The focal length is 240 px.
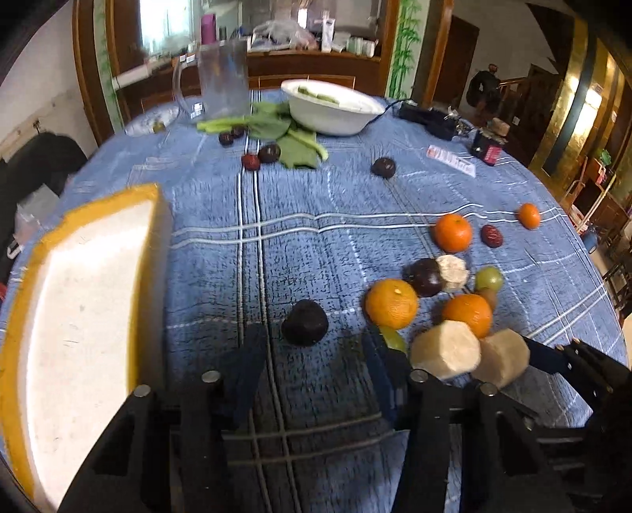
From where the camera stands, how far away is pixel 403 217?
0.21 metres

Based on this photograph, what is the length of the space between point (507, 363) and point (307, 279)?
0.478 ft

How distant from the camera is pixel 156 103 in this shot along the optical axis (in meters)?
0.73

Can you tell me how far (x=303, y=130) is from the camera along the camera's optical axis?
0.996ft

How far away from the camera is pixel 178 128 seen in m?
0.33

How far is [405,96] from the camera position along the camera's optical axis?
0.98m

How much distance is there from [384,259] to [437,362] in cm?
9.3

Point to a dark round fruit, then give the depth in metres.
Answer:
(304, 322), 0.129 metres

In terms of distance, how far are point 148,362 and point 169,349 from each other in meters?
0.03

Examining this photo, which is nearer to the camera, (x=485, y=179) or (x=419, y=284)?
(x=419, y=284)

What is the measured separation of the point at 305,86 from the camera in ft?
0.99

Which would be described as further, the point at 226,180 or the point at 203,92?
the point at 203,92

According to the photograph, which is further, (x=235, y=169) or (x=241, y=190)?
(x=235, y=169)

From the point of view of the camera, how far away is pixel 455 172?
0.942 ft

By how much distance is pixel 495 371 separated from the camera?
107 millimetres

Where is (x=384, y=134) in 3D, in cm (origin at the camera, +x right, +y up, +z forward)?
(10.9, 20.5, 32.9)

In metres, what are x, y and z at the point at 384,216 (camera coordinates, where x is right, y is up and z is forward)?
(0.064, 0.045, 0.212)

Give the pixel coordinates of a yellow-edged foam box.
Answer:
[79,316]

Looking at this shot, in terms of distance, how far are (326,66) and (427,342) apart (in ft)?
3.44
